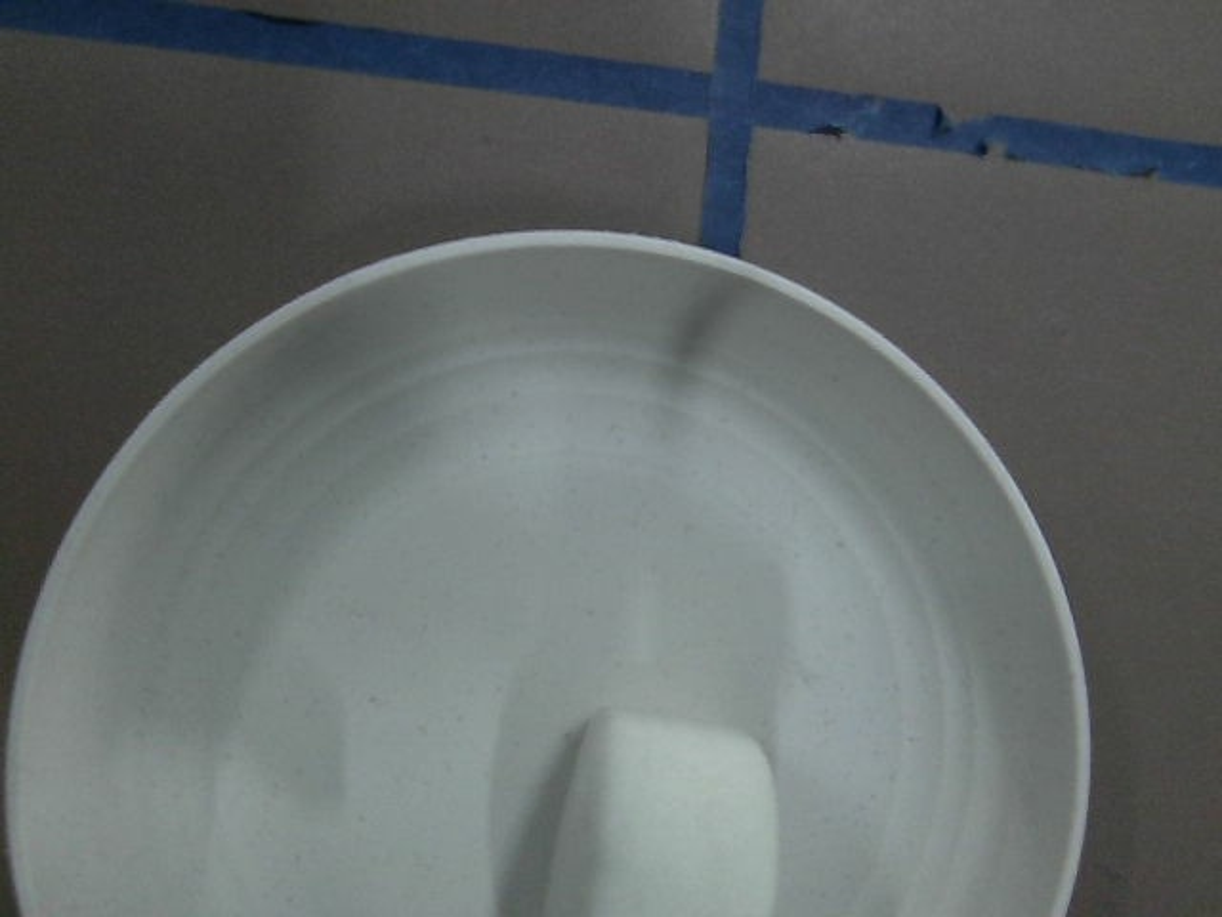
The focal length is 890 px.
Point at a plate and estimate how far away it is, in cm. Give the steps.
Location: (230, 631)
Opposite edges: (48, 574), (1056, 574)
Size in the image = 1056 − 48 = 1008 px
Physical size ≈ 21.2 cm
Distance from the camera = focal length × physical size / size in the image = 890 × 21.2 / 1008 = 18.7 cm
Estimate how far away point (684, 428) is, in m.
0.208
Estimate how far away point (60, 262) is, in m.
0.195
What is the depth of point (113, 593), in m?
0.186
